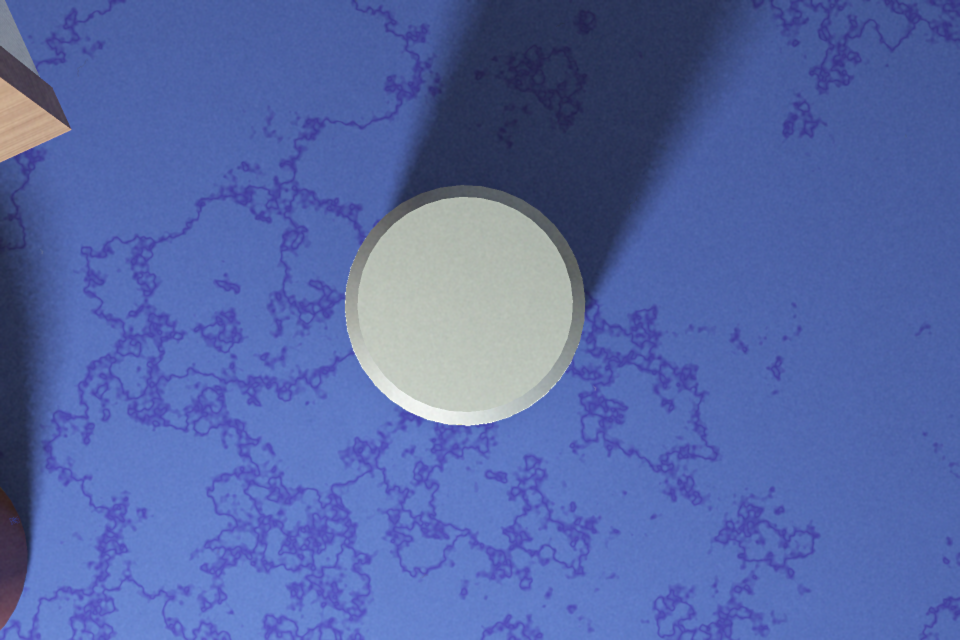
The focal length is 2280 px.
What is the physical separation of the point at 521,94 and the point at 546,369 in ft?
0.487

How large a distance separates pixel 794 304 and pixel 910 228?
5.0 centimetres

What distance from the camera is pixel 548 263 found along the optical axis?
27.50 inches

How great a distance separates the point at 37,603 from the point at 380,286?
197mm

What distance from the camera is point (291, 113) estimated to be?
2.657 ft

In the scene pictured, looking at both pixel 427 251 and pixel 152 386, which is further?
pixel 152 386

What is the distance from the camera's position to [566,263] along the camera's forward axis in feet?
2.294

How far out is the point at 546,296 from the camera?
698mm

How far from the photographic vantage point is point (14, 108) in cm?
52.8

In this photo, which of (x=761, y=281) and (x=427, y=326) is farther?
(x=761, y=281)

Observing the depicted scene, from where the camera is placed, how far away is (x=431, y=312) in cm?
69.7

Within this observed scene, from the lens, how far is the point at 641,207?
810 millimetres

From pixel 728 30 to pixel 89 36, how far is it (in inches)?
8.95

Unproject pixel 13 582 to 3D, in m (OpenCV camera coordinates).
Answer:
(-0.158, 0.089, 0.774)

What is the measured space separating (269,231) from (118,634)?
152 millimetres

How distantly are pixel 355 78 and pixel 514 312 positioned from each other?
151 millimetres

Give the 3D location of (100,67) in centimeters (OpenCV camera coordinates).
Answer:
(-13.5, -9.0, 80.9)

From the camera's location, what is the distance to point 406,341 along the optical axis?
69.7cm

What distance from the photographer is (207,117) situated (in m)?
0.809

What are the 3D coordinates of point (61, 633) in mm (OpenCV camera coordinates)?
(-147, 110, 802)
